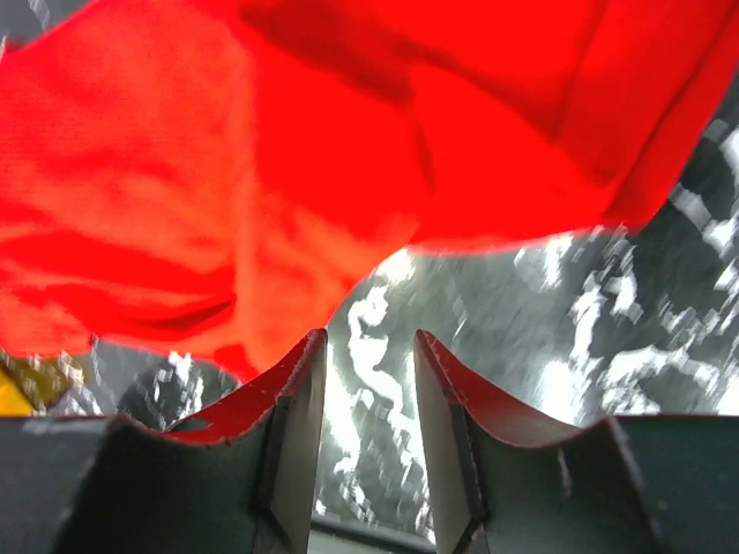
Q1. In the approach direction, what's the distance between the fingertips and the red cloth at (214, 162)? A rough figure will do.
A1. About 10 cm.

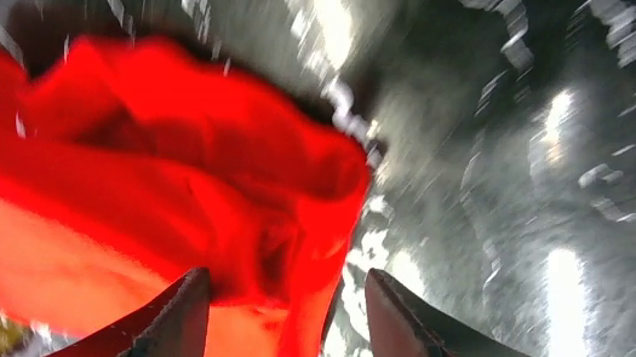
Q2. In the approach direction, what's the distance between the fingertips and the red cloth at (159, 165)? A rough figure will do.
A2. About 4 cm.

